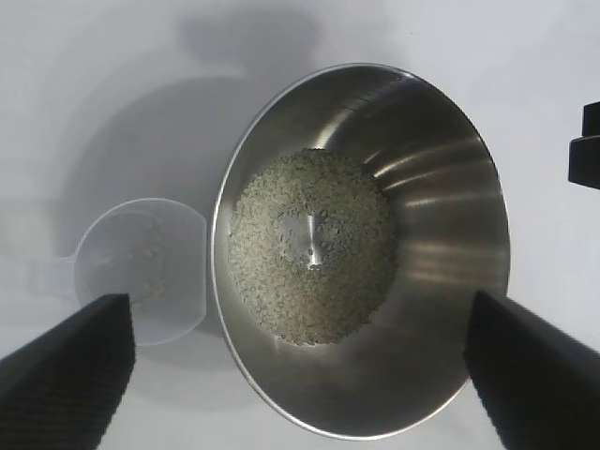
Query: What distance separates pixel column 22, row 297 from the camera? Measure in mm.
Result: 288 mm.
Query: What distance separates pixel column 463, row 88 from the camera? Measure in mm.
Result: 392 mm.
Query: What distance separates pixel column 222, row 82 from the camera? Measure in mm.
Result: 327 mm.
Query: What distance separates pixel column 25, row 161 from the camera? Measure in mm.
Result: 287 mm.
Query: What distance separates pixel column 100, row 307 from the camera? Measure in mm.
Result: 109 mm.
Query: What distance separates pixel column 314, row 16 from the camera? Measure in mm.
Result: 347 mm.
